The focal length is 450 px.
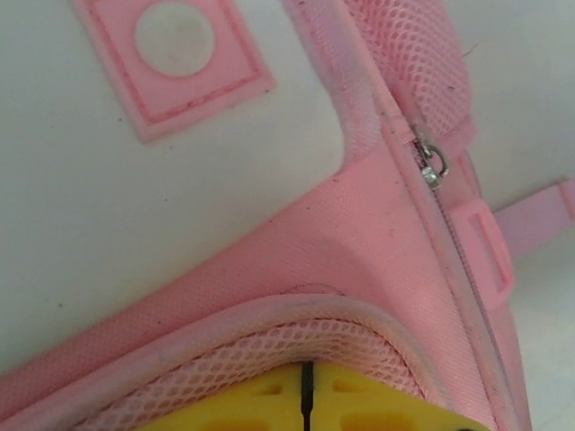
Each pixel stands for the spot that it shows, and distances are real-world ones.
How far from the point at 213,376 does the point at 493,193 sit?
20.4cm

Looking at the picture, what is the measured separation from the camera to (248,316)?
0.080 meters

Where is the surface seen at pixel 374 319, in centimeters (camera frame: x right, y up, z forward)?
(1.7, -2.1, 8.9)

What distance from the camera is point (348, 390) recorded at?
78 millimetres

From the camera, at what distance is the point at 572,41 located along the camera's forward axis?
10.02 inches

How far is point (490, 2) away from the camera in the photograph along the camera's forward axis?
233 millimetres

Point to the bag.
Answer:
(278, 247)

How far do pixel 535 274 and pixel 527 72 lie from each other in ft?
0.370

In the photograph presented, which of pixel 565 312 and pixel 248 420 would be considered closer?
pixel 248 420

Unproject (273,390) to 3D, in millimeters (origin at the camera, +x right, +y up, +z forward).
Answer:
(-2, -31, 78)

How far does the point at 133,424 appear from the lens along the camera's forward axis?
0.231ft

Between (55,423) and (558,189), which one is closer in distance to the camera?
(55,423)

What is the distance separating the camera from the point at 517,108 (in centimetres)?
24.1

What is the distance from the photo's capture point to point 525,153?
244 mm

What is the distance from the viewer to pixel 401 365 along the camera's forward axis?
9.5 centimetres

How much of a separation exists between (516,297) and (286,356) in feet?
0.676
